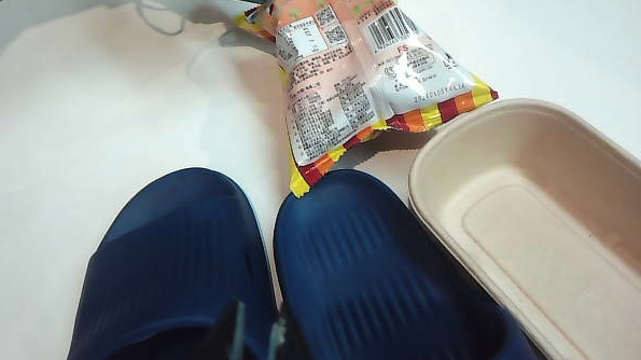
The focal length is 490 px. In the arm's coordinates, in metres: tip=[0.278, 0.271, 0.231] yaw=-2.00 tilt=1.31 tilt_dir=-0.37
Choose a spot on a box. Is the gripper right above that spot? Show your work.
Box: at (532, 233)
Spot straight below the gripper: below the picture
Error right in the picture ≈ 0.108 m
Error up in the picture ≈ 0.118 m
Picture right, in the arm's axes = (cos(yaw), sin(yaw)) = (cos(-2.00), sin(-2.00)) = (-0.416, -0.909)
Picture up, in the arm's axes = (-sin(yaw), cos(yaw)) = (0.909, -0.416)
Move = error right × picture right + error up × picture up = 0.108 × (-0.416, -0.909) + 0.118 × (0.909, -0.416) = (0.062, -0.147) m
Goal = tip + move = (0.278, 0.271) + (0.062, -0.147) = (0.340, 0.124) m
Distance to move = √(0.062² + (-0.147)²) = 0.160 m
Lined up (within 0.02 m)? 0.160 ≥ 0.02, so no
